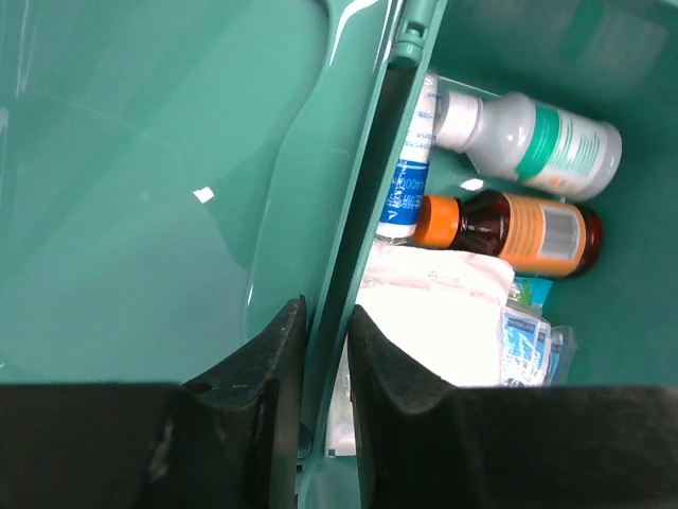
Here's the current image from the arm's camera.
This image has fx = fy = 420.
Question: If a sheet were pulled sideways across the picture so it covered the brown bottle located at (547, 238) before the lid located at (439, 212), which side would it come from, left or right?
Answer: Right

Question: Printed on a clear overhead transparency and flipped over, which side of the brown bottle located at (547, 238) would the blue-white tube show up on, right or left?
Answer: Right

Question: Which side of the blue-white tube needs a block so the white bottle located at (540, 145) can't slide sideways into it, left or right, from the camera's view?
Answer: Right

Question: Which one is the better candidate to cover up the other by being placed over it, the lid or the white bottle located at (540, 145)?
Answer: The white bottle

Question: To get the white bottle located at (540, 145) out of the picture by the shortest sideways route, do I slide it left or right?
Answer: Right

